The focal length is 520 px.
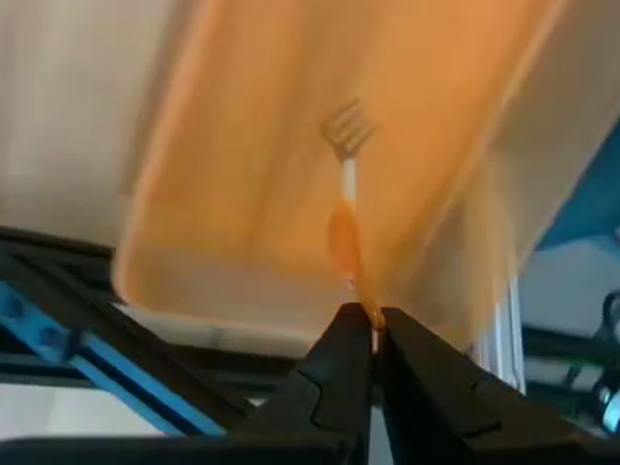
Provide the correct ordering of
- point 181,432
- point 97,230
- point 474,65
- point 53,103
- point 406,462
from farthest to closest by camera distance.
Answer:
point 474,65, point 97,230, point 53,103, point 181,432, point 406,462

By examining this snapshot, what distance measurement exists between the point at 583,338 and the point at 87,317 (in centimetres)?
42.5

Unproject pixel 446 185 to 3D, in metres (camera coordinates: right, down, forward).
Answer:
(0.082, -0.028, 0.310)

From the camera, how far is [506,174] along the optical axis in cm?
29.9

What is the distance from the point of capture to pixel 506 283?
28.8 cm

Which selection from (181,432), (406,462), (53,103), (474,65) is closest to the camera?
(406,462)

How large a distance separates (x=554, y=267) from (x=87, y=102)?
0.357 meters

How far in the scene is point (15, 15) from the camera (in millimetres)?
202

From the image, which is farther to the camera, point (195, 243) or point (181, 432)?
point (195, 243)

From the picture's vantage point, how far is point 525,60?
0.930 ft

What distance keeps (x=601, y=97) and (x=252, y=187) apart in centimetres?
18.4

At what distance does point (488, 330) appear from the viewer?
0.285 m

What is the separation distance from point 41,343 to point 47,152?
3.25 inches

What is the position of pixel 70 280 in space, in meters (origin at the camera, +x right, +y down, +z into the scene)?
(-0.100, 0.020, 0.221)

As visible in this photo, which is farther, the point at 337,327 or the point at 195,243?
the point at 195,243

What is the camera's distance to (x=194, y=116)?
0.797 ft

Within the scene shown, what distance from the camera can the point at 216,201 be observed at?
267 mm

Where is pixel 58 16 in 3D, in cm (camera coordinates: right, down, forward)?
(-9.8, -8.5, 20.7)

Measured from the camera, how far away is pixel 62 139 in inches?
9.04

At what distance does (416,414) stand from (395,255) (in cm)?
25.2

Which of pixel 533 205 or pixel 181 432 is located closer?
pixel 181 432

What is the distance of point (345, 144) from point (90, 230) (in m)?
0.133

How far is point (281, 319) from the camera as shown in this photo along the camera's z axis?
0.816 feet
